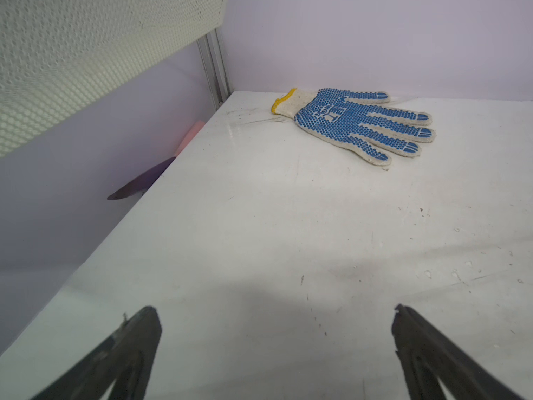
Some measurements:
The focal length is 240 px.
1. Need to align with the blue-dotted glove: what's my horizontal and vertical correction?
9.0 cm to the right; 1.6 cm up
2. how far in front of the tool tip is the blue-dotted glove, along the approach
28.8 cm
